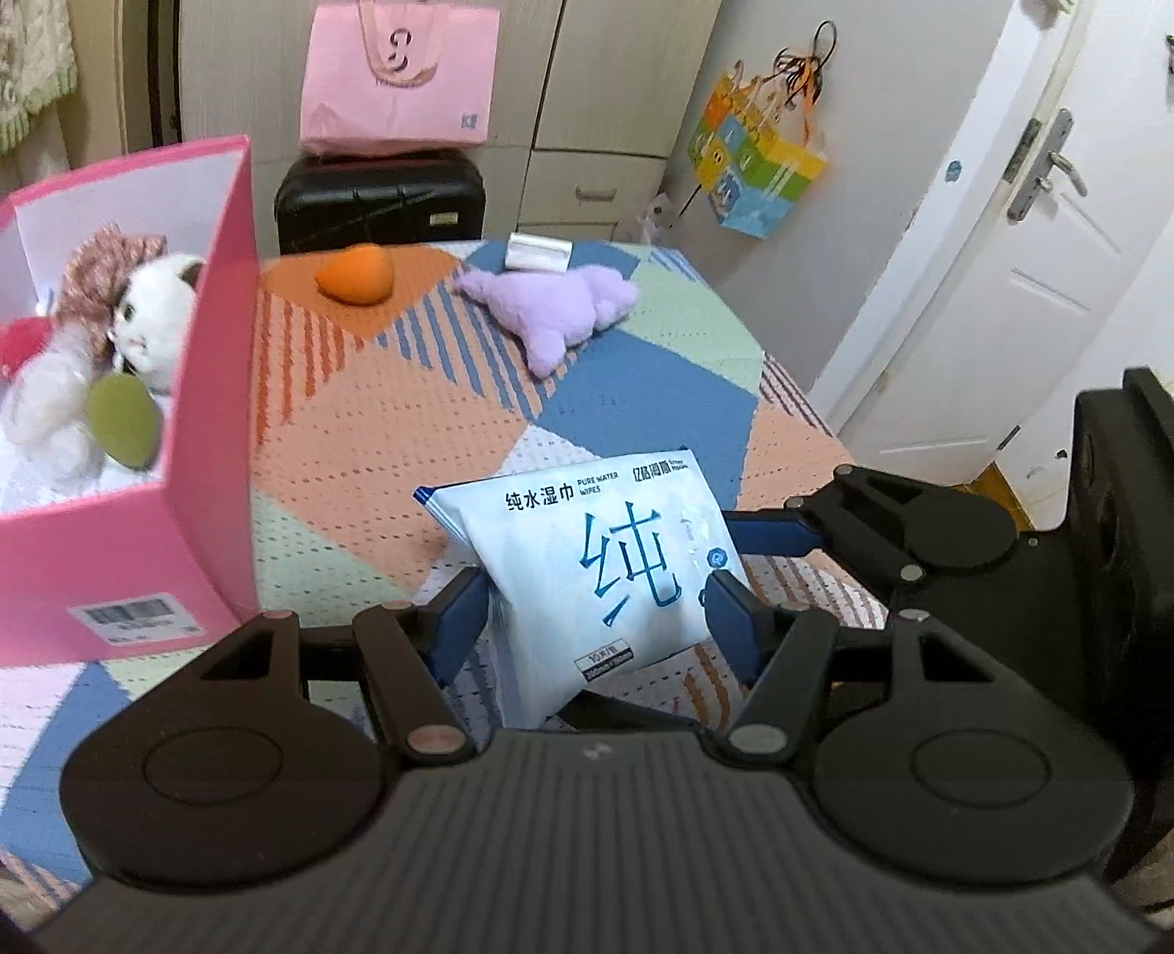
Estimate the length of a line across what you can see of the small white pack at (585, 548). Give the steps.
Physical size ≈ 6.9 cm
Opposite edges: (554, 468), (632, 668)
Size in pixels = √((632 - 554)² + (668 - 468)²) = 215 px
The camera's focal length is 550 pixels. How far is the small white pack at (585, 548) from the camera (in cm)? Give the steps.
Depth = focal length × physical size / size in pixels = 550 × 6.9 / 215 = 17.7 cm
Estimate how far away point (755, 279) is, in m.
0.984
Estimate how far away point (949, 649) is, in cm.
7.6
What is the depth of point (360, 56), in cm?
64.1
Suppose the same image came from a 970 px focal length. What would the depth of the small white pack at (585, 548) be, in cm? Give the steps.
Depth = focal length × physical size / size in pixels = 970 × 6.9 / 215 = 31.1 cm
